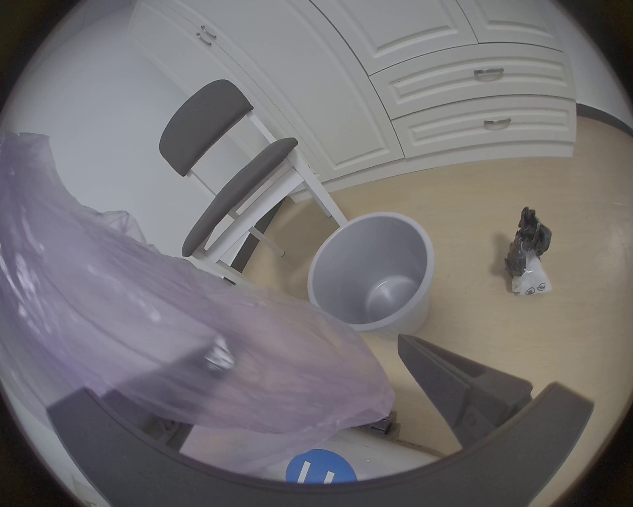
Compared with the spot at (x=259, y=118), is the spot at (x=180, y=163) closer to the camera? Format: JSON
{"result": true}
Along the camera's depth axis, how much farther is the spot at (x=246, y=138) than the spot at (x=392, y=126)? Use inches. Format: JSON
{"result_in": 10.5}
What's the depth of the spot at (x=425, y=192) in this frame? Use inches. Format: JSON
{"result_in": 22.6}
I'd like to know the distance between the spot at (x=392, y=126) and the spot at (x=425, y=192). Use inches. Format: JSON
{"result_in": 11.4}
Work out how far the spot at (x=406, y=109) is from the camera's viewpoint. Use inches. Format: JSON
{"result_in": 17.9}
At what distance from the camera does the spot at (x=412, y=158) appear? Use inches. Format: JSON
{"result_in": 24.4}
